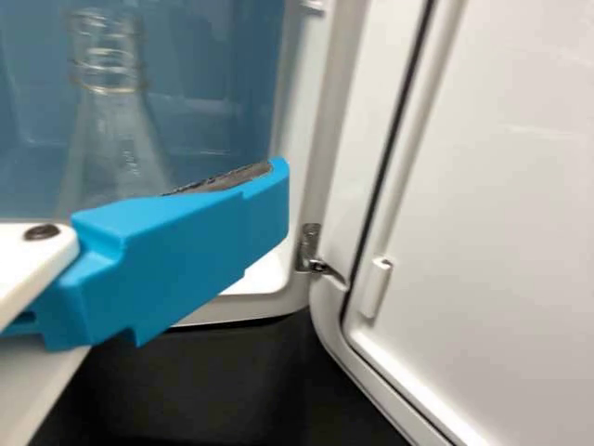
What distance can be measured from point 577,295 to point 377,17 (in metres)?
0.13

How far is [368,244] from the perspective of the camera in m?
0.20

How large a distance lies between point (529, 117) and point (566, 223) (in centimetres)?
3.7

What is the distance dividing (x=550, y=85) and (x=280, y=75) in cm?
16.6

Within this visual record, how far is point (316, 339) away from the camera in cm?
25.7

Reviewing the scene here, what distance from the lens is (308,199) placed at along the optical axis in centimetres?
22.8

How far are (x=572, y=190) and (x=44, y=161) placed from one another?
1.332 ft

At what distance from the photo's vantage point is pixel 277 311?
0.27 meters

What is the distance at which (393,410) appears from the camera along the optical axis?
207mm

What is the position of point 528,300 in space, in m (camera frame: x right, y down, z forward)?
(0.086, 0.028, 0.150)

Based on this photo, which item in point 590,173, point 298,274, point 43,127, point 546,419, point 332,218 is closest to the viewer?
point 590,173

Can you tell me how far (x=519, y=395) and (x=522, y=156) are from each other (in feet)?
0.30

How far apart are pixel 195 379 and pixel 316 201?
12.1 centimetres

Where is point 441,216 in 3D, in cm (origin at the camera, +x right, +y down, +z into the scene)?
(6.2, -0.3, 17.1)

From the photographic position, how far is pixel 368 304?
207 millimetres

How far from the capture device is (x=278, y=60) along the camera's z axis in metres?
0.27

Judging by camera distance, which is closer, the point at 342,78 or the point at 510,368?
the point at 510,368

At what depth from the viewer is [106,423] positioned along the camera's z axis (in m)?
0.20

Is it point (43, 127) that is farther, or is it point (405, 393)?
point (43, 127)

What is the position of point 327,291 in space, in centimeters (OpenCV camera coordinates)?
(1.9, 3.9, 23.2)

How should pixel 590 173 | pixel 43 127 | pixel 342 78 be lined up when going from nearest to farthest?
1. pixel 590 173
2. pixel 342 78
3. pixel 43 127

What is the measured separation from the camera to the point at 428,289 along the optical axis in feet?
0.60

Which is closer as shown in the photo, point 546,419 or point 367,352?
point 546,419
